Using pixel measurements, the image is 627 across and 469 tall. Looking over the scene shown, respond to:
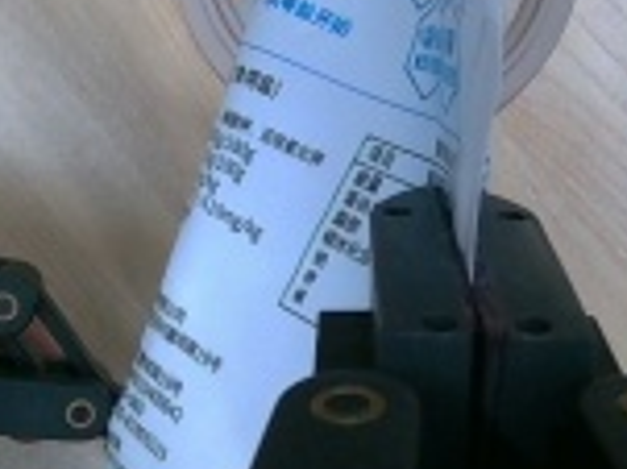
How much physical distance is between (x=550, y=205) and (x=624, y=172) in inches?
0.96

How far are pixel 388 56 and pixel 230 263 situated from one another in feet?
0.138

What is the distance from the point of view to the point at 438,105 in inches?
5.20

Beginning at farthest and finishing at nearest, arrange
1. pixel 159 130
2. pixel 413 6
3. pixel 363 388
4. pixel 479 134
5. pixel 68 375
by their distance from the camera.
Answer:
pixel 159 130 → pixel 68 375 → pixel 413 6 → pixel 479 134 → pixel 363 388

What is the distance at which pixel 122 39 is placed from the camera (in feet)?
0.877

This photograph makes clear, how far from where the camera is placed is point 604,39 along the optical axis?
26.1cm

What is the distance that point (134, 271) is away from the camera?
268mm

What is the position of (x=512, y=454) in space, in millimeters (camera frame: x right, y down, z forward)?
(18, 20, 81)

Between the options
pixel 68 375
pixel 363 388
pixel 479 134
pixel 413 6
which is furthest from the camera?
pixel 68 375

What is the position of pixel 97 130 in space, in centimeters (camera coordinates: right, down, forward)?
(-6.2, -3.0, 26.8)

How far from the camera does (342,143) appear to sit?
0.139m

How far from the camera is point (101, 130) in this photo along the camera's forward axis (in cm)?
26.8

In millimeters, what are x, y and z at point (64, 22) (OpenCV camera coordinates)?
(-72, -62, 268)

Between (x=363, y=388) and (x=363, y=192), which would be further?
(x=363, y=192)

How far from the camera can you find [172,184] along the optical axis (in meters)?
0.267

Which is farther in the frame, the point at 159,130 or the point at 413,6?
the point at 159,130

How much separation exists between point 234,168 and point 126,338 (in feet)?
0.444

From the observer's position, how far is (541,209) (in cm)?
26.3

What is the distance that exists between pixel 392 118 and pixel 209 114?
138 millimetres

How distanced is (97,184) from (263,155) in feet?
0.445

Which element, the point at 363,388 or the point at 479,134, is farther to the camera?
the point at 479,134

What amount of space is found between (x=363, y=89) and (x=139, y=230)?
14.5 cm

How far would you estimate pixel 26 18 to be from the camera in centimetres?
26.8
